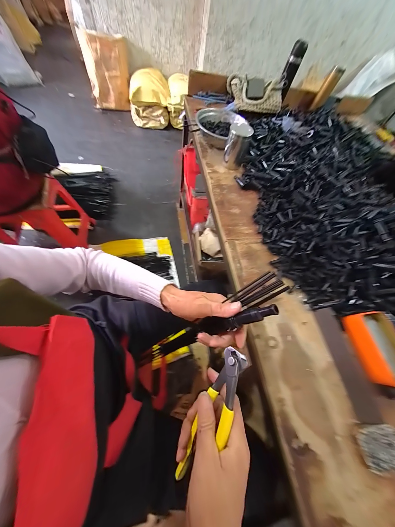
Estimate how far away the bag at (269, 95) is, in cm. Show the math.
Edges: (227, 90), (281, 96)
True span ≈ 26.5 cm
Span in the image = √((281 − 227)² + (96 − 90)²) = 54 px
Focal length ≈ 170 px
Distance from the camera = focal length × true span / span in the image = 170 × 26.5 / 54 = 83.4 cm
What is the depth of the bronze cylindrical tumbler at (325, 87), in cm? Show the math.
Edges: (340, 66), (312, 110)
True span ≈ 27.8 cm
Span in the image = √((340 − 312)² + (110 − 66)²) = 52 px
Distance from the camera = focal length × true span / span in the image = 170 × 27.8 / 52 = 90.9 cm
